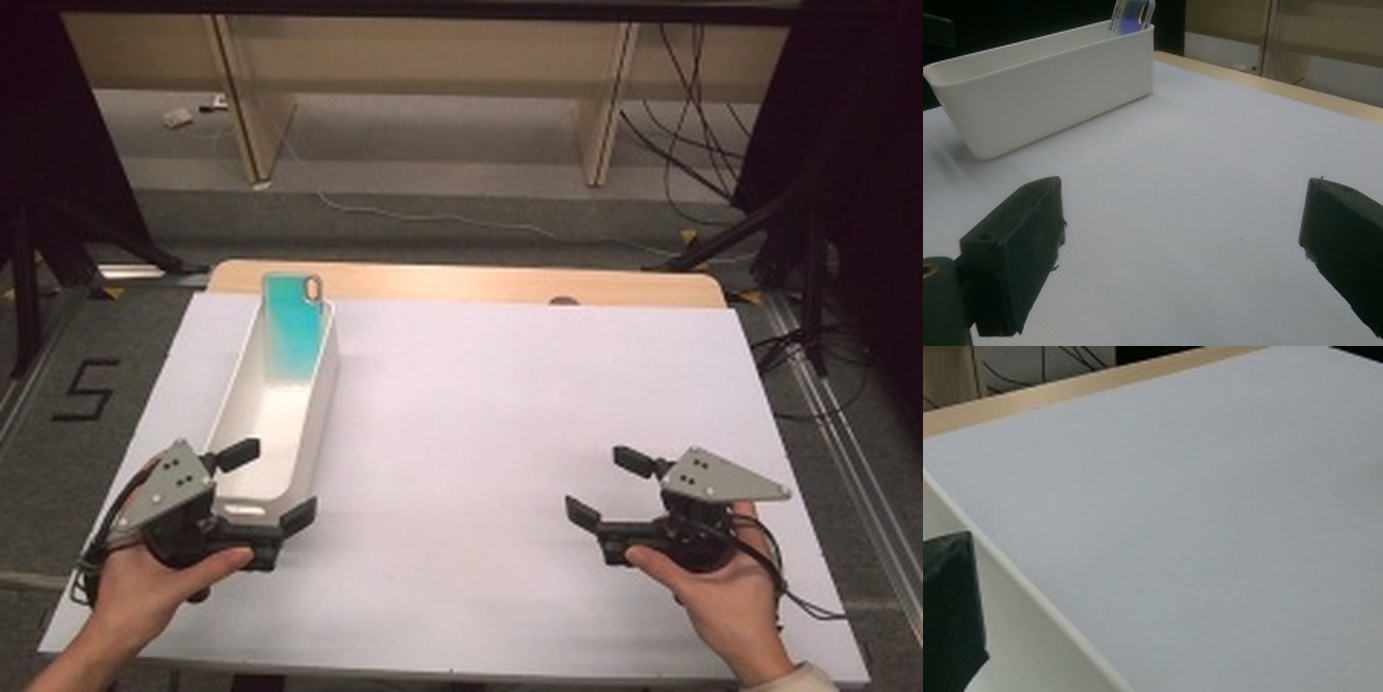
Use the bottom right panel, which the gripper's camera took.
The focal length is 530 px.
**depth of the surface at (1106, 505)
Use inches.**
Approx. 16.2 in.

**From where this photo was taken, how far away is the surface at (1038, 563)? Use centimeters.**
Approx. 37.3 cm.

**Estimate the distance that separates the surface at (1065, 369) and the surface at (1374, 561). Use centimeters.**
Approx. 162.3 cm.

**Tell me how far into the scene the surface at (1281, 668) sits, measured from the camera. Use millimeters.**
Approx. 247 mm.

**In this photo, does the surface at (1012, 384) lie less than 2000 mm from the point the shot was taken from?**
Yes.

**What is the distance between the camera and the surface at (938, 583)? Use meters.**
Approx. 0.080 m.

